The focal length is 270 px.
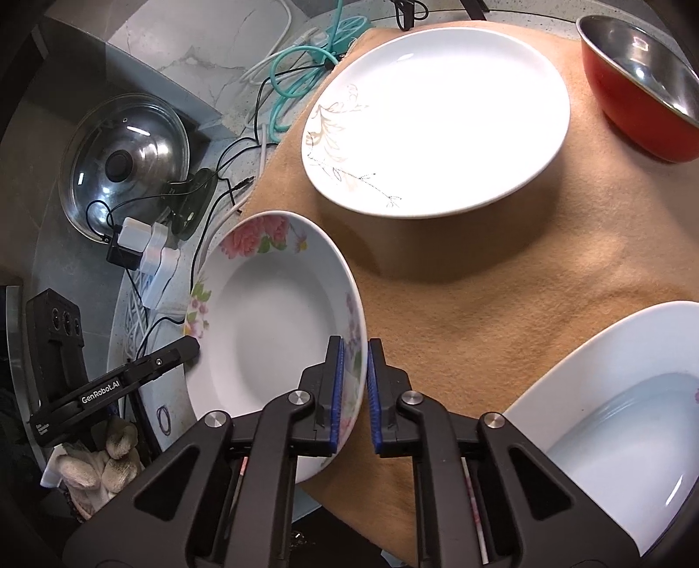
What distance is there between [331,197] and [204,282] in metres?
0.13

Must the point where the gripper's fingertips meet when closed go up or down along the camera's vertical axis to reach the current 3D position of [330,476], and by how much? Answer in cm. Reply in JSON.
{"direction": "down", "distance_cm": 8.8}

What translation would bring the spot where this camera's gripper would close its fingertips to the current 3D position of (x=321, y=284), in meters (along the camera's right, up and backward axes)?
(-0.017, 0.033, -0.019)

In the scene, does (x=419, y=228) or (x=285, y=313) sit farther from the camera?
(x=285, y=313)

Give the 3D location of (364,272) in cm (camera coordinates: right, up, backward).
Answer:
(0.8, 0.3, -15.5)

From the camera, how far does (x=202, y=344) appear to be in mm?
198

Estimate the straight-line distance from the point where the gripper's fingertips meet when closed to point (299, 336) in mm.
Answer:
46

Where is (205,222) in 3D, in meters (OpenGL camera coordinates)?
(-0.219, 0.083, -0.358)

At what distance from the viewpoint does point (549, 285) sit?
100 millimetres

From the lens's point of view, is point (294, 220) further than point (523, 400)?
Yes

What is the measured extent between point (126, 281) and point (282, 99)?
552 millimetres

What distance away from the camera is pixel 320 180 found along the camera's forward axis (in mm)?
156

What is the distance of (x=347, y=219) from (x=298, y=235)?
36 millimetres

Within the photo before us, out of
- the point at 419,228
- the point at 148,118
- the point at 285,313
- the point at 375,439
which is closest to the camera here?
the point at 375,439

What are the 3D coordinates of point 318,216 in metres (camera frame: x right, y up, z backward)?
(-0.023, 0.043, -0.187)

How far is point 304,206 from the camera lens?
0.20m

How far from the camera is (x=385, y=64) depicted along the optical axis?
0.556 feet

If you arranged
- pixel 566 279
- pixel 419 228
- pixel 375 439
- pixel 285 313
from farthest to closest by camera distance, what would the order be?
pixel 285 313, pixel 419 228, pixel 566 279, pixel 375 439

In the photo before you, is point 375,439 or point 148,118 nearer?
point 375,439

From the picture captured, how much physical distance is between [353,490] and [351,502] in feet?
0.04

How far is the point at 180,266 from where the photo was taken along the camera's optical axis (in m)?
0.38

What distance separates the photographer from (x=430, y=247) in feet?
0.45

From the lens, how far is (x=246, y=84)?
35.3cm

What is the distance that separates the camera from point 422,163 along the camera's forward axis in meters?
0.15

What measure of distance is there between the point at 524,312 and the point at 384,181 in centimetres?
11.1

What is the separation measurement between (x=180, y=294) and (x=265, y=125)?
0.28 m

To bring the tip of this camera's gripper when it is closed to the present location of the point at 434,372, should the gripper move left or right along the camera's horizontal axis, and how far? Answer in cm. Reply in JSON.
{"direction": "right", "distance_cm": 3.9}
